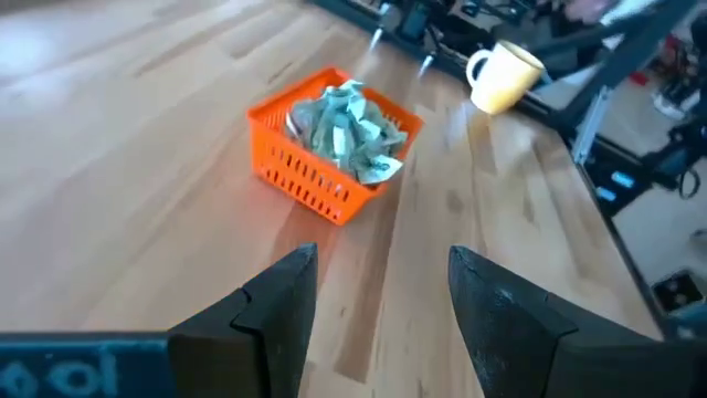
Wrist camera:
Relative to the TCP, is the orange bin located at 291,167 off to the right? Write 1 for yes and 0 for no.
0
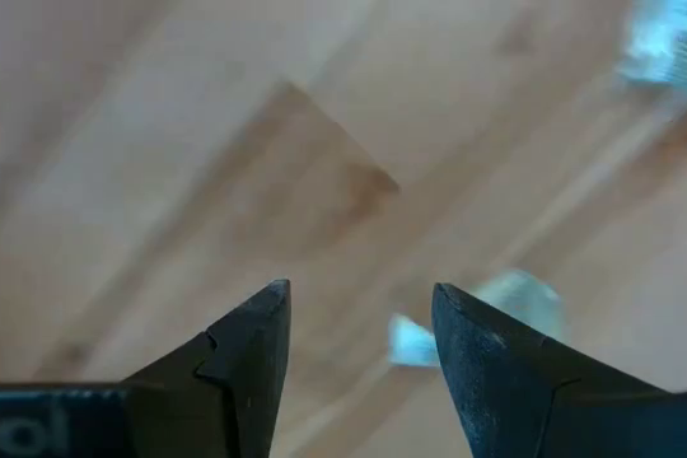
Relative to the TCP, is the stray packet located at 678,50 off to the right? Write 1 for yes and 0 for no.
1
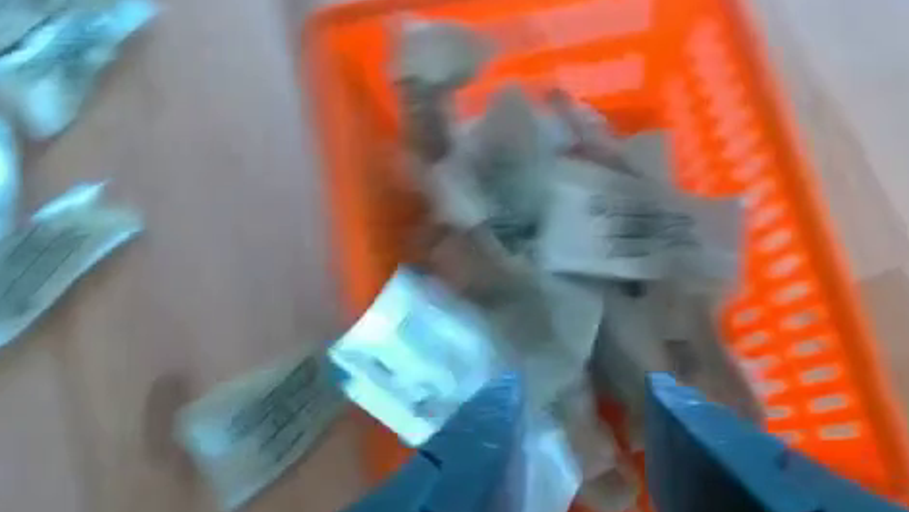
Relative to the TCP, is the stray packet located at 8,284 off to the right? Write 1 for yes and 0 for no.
0
